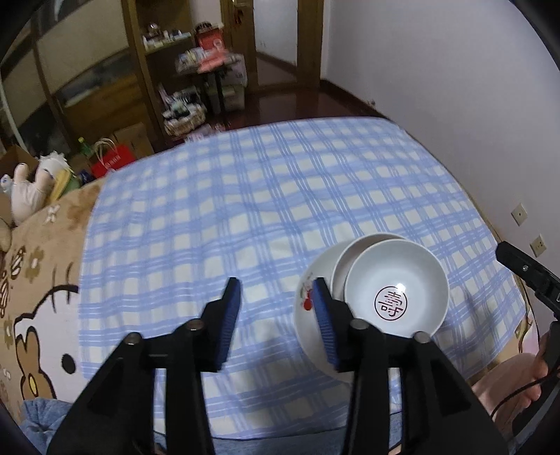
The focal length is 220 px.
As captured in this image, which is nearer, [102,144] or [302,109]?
[102,144]

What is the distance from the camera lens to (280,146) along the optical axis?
0.448 m

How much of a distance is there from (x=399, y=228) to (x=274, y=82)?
2030mm

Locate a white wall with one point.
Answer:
(455, 88)

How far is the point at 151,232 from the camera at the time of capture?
0.336m

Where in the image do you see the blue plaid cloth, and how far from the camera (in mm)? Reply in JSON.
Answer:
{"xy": [245, 210], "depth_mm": 340}

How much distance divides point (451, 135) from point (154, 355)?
1.427 meters

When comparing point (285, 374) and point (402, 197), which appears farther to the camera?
point (402, 197)

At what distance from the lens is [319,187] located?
37.4cm

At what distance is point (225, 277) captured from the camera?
288mm

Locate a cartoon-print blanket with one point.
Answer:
(39, 280)

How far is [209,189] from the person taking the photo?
14.83 inches

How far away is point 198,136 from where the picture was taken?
1.109 m

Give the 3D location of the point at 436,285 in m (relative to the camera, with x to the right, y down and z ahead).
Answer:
(0.174, 0.062, 0.183)

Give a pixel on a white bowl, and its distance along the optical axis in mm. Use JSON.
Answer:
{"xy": [396, 287], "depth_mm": 217}

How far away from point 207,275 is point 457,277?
1.324 feet

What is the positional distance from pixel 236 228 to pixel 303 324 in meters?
0.171

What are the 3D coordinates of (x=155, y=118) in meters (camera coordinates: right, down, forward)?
(-0.778, -0.701, 1.094)

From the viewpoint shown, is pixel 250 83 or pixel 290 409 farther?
pixel 250 83

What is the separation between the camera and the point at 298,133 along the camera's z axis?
478 millimetres

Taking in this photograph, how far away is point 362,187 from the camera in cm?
37.1
